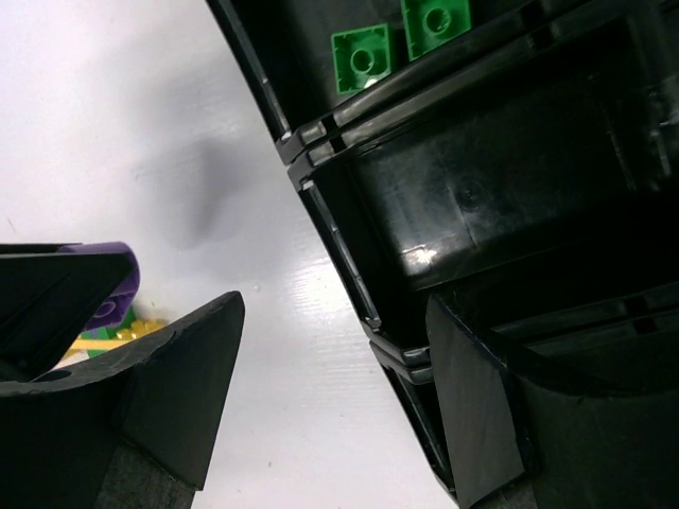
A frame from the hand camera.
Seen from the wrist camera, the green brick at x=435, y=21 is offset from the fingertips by 5.0 cm to the right.
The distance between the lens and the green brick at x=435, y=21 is 21.5 cm.
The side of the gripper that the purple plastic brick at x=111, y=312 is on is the left.
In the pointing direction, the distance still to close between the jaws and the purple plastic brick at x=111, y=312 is 4.9 cm.
